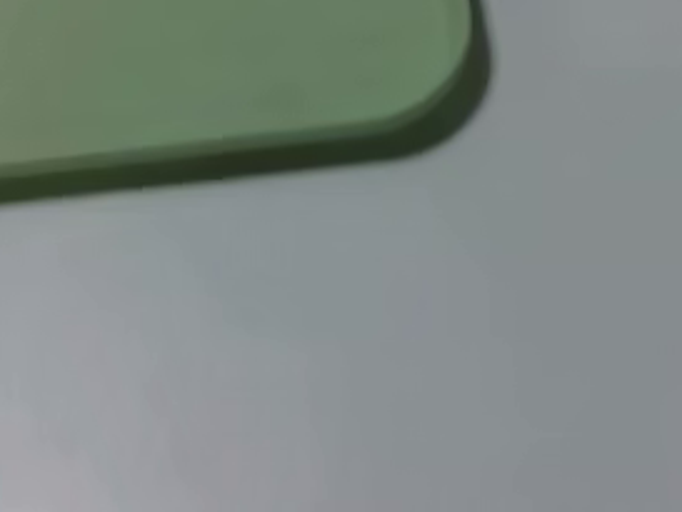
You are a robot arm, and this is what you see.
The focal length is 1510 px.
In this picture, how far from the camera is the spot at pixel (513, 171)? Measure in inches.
16 inches
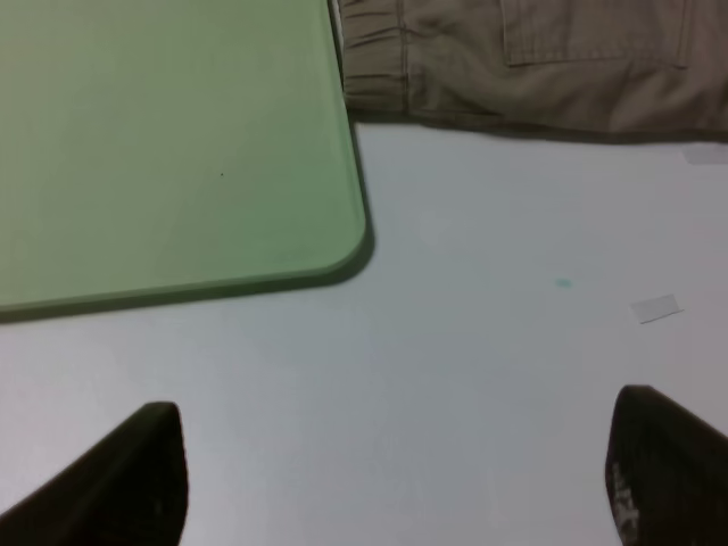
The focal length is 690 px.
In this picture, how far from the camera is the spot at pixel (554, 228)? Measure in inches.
17 inches
